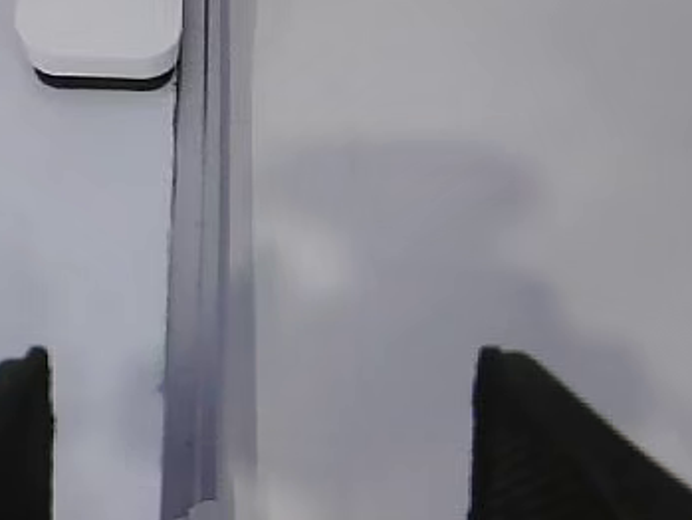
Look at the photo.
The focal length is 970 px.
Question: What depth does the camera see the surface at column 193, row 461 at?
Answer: Roughly 29.8 cm from the viewpoint.

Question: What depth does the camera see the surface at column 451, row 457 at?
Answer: Roughly 32.1 cm from the viewpoint.

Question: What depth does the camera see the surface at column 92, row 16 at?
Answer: Roughly 35.2 cm from the viewpoint.

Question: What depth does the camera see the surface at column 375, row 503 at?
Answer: Roughly 31.0 cm from the viewpoint.

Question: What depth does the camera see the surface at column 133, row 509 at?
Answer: Roughly 28.8 cm from the viewpoint.

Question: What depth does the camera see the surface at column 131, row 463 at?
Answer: Roughly 29.6 cm from the viewpoint.

